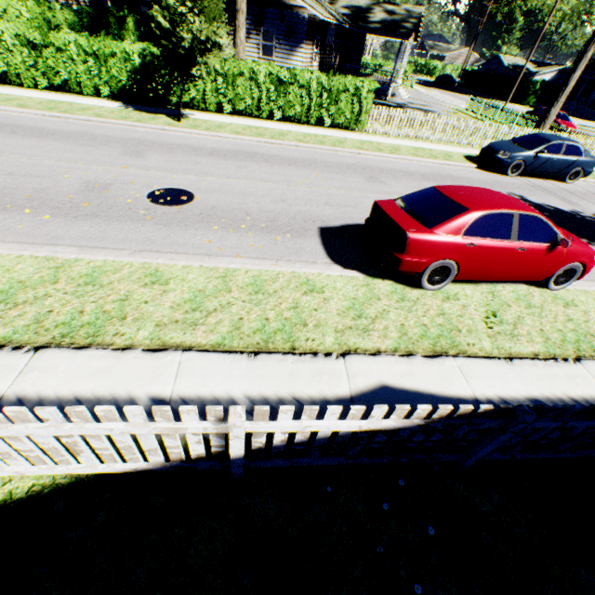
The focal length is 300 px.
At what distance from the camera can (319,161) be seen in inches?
449

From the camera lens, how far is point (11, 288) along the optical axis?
4.46 m

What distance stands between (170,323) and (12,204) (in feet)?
17.3

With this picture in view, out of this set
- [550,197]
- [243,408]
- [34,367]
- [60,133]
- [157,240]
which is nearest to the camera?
[243,408]

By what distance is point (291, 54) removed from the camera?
775 inches

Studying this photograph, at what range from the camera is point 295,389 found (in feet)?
12.6

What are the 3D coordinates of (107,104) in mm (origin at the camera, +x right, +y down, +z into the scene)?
(-8398, -8521, 13141)

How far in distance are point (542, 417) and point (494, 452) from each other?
0.81 metres

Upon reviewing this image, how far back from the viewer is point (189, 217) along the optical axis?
6.95m

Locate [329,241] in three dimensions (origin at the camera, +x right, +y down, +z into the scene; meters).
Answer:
(0.75, -1.32, 6.98)

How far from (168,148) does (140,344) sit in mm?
8813

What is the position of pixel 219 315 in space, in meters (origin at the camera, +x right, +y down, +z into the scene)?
(-1.20, 0.28, 4.61)

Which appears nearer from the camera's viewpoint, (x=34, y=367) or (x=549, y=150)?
(x=34, y=367)

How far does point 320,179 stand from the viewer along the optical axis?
32.5 feet

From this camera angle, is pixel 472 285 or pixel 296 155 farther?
pixel 296 155

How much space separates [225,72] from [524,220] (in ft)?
50.5

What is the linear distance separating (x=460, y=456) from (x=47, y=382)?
4767 millimetres

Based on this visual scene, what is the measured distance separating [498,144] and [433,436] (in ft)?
50.9

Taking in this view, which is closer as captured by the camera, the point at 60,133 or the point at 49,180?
the point at 49,180

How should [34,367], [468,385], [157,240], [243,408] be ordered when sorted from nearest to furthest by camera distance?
[243,408] < [34,367] < [468,385] < [157,240]

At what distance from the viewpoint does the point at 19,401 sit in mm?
3275

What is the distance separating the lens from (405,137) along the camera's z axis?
16406mm

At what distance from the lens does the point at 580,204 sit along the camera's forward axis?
11602 millimetres
